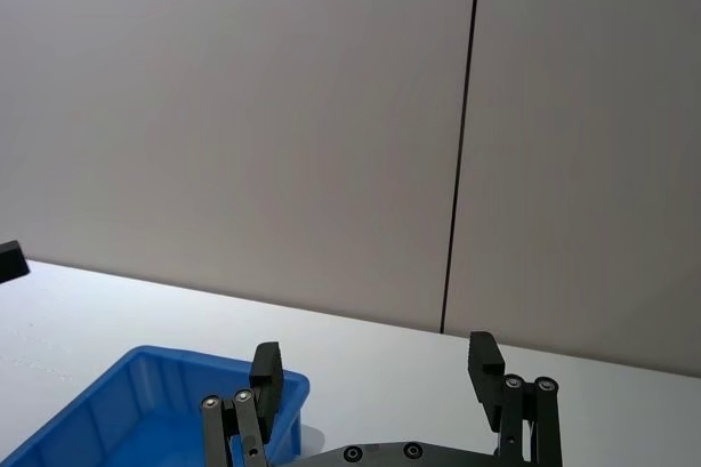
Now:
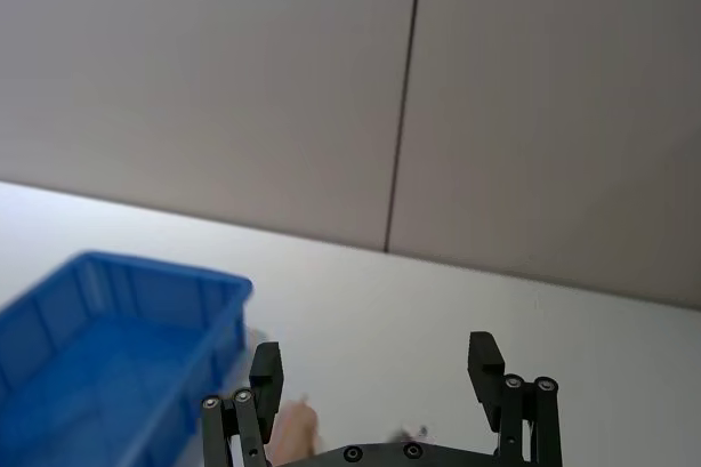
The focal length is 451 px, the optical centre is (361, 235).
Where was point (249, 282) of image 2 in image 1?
[306, 381]
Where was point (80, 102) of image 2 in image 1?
[137, 189]
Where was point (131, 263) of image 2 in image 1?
[184, 358]
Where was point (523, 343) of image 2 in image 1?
[608, 442]
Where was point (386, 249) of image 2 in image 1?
[441, 330]
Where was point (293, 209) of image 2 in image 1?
[344, 289]
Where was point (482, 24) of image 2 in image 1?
[537, 101]
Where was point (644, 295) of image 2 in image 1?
out of view
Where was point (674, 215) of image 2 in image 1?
out of view
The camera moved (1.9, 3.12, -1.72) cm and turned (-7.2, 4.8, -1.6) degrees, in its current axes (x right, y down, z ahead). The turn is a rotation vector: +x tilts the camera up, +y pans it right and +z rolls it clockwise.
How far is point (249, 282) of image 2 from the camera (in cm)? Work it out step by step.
Match in image 1: (306, 381)
Lens distortion: small
Corrected for the turn = (306, 381) rotated by (7.2, -4.8, 1.6) degrees = (266, 320)
Disparity in y = 320 − 282 = 38 px
Pixels from centre = 320 − 235 = 85 px
Depth = (focal length × move down − pixels from centre × move ahead) ÷ disparity = (451 × 3.12 − 85 × (-1.72)) ÷ 38 = (1407.12 − (-146.2)) ÷ 38 = 1553.32 ÷ 38 = 40.9 cm
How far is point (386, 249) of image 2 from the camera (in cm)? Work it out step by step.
Match in image 1: (441, 330)
Lens distortion: small
Corrected for the turn = (441, 330) rotated by (7.2, -4.8, 1.6) degrees = (400, 273)
Disparity in y = 273 − 249 = 24 px
Pixels from centre = 273 − 235 = 38 px
Depth = (focal length × move down − pixels from centre × move ahead) ÷ disparity = (451 × 3.12 − 38 × (-1.72)) ÷ 24 = (1407.12 − (-65.36)) ÷ 24 = 1472.48 ÷ 24 = 61.4 cm
